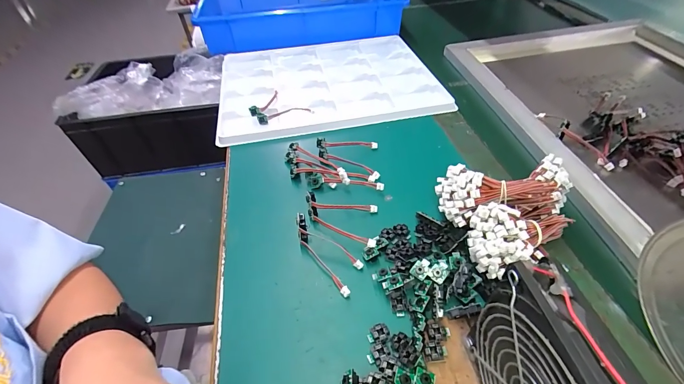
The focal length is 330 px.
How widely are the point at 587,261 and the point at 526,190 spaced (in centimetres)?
9.3

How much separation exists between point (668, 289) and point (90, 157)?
1278mm

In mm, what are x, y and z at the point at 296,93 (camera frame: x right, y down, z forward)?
(-79, -174, 584)

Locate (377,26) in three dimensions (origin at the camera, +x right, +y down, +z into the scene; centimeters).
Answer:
(7.4, -34.3, 68.6)

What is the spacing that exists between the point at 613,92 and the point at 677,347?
436 mm

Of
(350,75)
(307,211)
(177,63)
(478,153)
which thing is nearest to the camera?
(307,211)

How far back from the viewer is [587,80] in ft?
1.884

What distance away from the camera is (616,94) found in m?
0.531

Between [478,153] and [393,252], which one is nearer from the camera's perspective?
[393,252]

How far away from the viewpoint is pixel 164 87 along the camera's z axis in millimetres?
1123

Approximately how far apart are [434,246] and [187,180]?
0.701 meters

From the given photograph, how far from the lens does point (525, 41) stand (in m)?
0.654

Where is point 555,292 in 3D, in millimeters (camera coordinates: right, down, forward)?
(117, 55, 182)

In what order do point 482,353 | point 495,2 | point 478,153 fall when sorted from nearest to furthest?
1. point 482,353
2. point 478,153
3. point 495,2

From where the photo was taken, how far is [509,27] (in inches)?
35.89

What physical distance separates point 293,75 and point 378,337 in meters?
0.482

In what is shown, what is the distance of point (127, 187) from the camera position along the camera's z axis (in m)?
0.843

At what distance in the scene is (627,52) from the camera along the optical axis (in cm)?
65.4

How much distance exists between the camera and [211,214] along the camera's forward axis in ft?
2.371

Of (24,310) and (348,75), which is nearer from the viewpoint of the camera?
(24,310)

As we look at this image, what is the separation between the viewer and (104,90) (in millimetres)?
983

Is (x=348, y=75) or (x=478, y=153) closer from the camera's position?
(x=478, y=153)

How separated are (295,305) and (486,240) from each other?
0.186 metres
